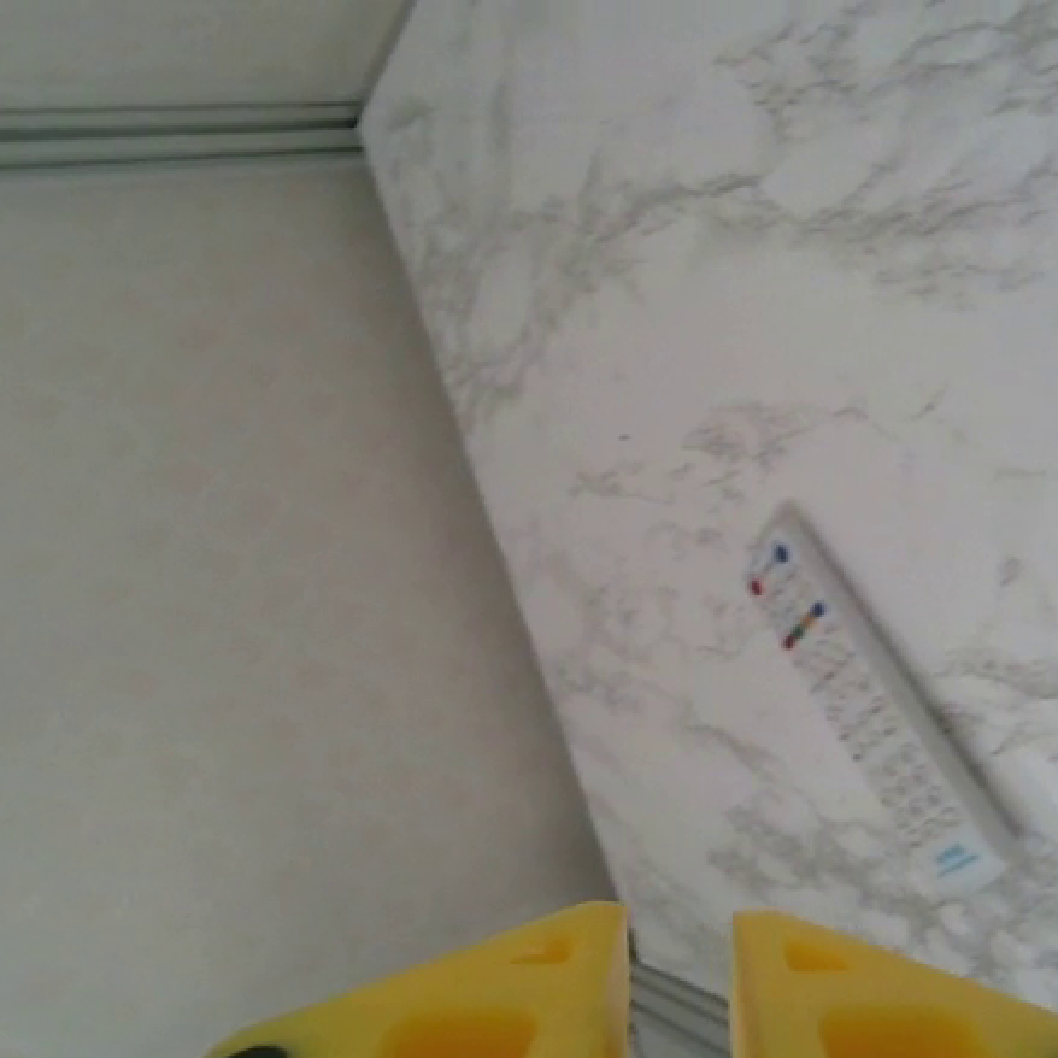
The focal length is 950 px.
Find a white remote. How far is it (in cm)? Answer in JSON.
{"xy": [945, 813], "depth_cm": 40.3}
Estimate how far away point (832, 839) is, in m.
0.51
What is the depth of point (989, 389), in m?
0.35
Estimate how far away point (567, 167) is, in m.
0.52
